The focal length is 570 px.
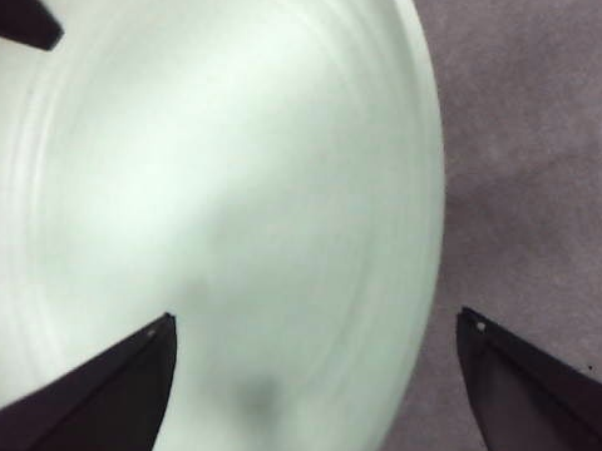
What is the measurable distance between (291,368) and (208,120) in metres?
0.085

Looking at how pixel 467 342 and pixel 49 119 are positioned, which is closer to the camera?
pixel 467 342

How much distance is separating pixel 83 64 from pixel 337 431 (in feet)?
0.480

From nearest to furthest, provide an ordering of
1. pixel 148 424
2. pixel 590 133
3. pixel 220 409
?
pixel 148 424
pixel 220 409
pixel 590 133

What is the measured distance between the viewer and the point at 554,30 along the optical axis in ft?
0.952

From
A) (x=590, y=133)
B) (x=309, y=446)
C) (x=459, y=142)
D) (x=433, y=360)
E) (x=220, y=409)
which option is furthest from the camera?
(x=433, y=360)

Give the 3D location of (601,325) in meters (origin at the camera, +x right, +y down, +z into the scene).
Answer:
(0.165, 0.055, 0.311)

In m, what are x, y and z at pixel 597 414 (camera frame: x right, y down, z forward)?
(0.044, 0.028, 0.084)

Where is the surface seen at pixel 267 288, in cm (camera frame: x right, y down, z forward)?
(-1.0, 2.0, 17.9)

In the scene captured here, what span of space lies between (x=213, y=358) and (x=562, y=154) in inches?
8.72

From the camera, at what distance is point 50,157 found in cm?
21.0

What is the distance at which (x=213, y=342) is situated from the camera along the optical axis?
18.3 centimetres

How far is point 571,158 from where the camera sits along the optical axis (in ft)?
0.983

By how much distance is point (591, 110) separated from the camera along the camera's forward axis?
0.288 m

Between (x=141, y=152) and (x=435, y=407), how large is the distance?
11.40 inches

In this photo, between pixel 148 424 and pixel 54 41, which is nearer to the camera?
pixel 148 424

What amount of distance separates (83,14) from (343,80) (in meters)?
0.090

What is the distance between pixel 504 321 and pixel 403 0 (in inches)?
10.51

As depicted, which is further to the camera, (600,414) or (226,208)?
(226,208)

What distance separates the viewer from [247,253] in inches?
7.29

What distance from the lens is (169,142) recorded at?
19.9 cm

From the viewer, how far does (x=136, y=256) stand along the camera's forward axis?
0.678 ft

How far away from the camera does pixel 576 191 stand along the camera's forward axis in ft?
0.991
